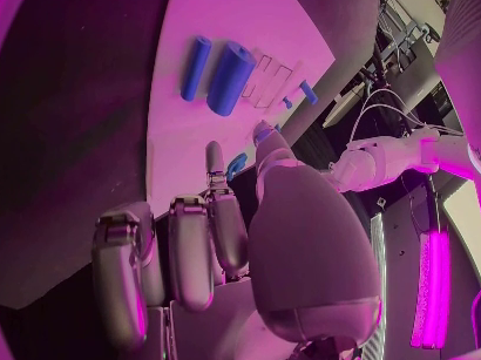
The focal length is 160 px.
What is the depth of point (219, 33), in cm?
11.6
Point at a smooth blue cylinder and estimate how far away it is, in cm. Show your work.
Position in the image: (236, 65)
Endpoints: (212, 111), (244, 48)
Apparent size = √((244 − 212)² + (111 − 48)²) = 71 px
True size ≈ 6.1 cm
Distance from the camera = focal length × true size / apparent size = 160 × 6.1 / 71 = 13.7 cm
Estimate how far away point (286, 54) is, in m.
0.20
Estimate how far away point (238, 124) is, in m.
0.27
